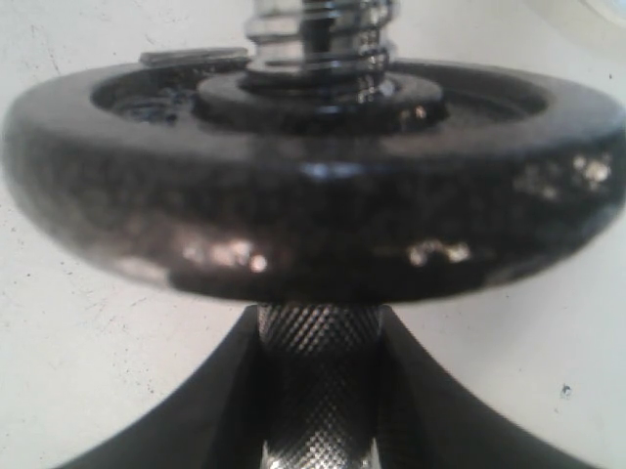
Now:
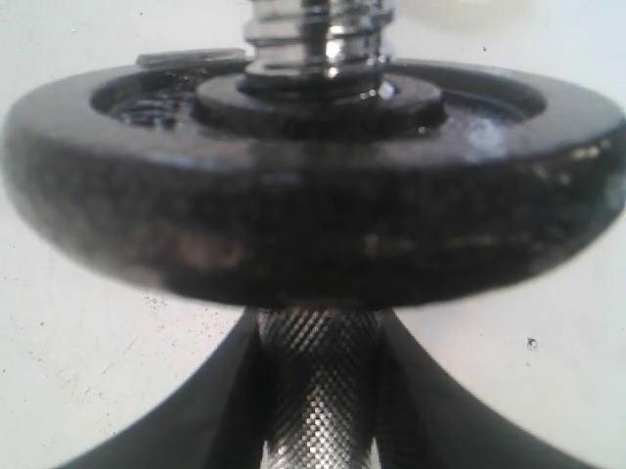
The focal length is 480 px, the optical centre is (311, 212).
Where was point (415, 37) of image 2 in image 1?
[546, 42]
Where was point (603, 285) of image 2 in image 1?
out of view
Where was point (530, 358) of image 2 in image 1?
[562, 404]
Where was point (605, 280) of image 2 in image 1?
out of view
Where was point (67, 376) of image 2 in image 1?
[96, 298]
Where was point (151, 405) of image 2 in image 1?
[174, 351]
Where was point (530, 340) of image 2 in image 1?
[565, 387]
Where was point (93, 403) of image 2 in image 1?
[115, 333]
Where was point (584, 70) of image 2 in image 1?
out of view
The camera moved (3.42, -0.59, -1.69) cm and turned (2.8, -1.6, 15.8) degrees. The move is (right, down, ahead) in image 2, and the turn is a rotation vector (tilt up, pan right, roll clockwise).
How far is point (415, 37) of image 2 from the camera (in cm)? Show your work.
In image 1: (546, 42)
Lens distortion: small
Corrected for the turn = (546, 42) rotated by (-2.8, 1.6, -15.8) degrees = (506, 7)
Shift in x = 506 - 415 = 91 px
Pixels from centre = 506 - 311 = 195 px
Depth = (focal length · move right - pixels from centre · move ahead) / shift = (480 · 3.42 - 195 · (-1.69)) / 91 = (1641.6 - (-329.55)) / 91 = 1971.15 / 91 = 21.7 cm
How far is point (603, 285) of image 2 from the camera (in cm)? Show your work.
In image 1: out of view, so can't triangulate
Estimated depth ≈ 22.6 cm
